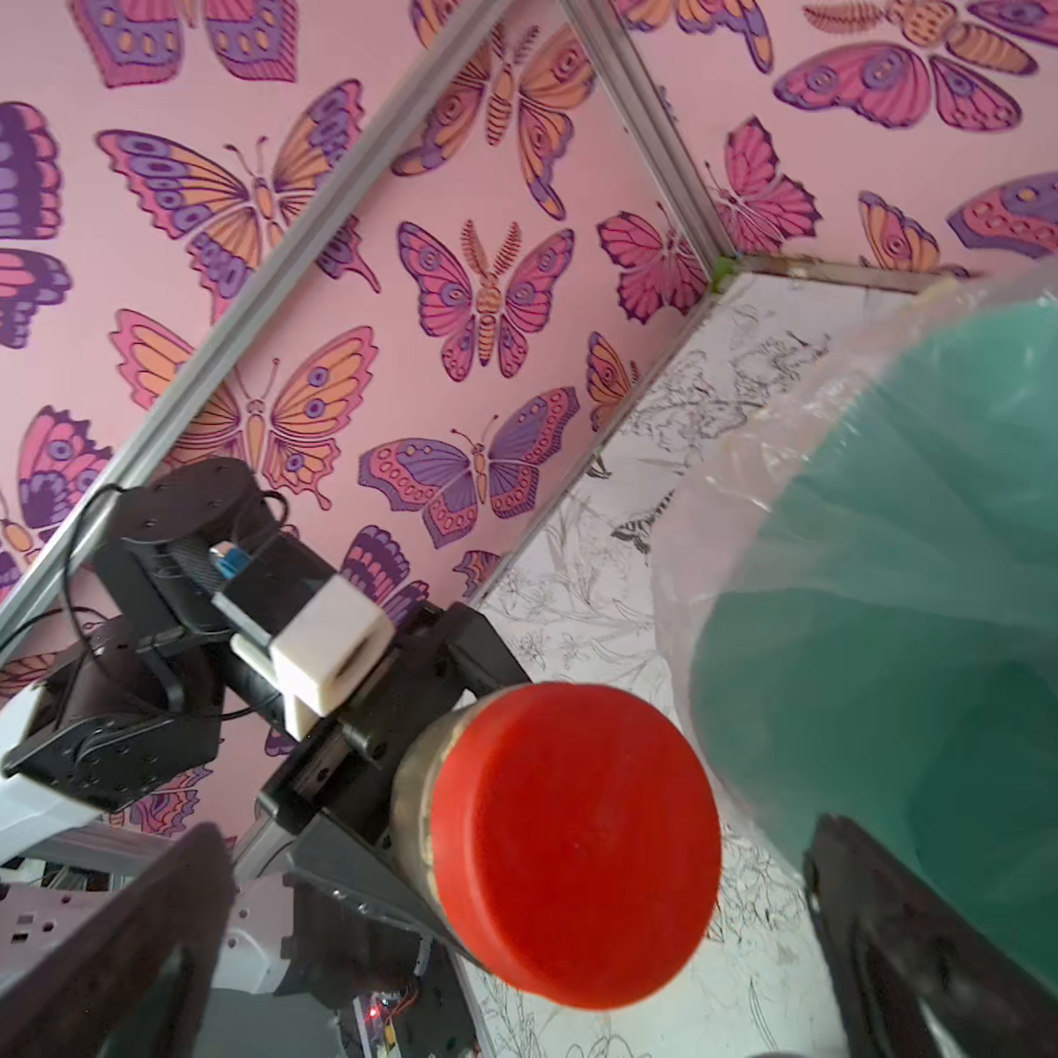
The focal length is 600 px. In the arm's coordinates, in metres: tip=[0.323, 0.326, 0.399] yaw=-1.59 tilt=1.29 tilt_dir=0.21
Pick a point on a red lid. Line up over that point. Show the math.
Red lid: pixel (576, 824)
Spot straight below the gripper: (714, 934)
Gap right in the image ≈ -0.014 m
Gap up in the image ≈ 0.017 m
Image right, in the arm's axes = (cos(yaw), sin(yaw)) = (cos(-1.59), sin(-1.59)) = (-0.019, -1.000)
Image up, in the arm's axes = (-sin(yaw), cos(yaw)) = (1.000, -0.019)
Move = gap right * image right + gap up * image up = -0.014 * (-0.019, -1.000) + 0.017 * (1.000, -0.019) = (0.017, 0.014) m
New position = tip + move = (0.323, 0.326) + (0.017, 0.014) = (0.340, 0.340) m
Distance to move = sqrt(0.017^2 + 0.014^2) = 0.022 m
Lined up before moving (within 0.02 m)? 0.022 >= 0.02, so no
